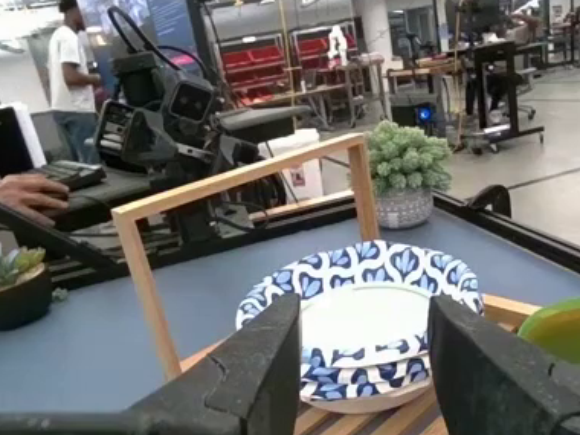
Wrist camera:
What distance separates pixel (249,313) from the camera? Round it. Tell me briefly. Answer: About 39 centimeters from the camera.
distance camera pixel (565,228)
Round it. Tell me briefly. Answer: Close to 298 centimeters.
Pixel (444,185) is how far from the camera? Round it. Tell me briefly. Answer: 73 centimeters.
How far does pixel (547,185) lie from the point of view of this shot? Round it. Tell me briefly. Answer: I'd estimate 374 centimeters.
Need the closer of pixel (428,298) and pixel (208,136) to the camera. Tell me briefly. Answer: The nearer one is pixel (428,298).
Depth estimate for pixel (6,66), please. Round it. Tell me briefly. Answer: The camera is 453 centimeters from pixel (6,66).
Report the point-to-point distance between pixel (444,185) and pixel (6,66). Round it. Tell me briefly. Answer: 486 centimeters or so.
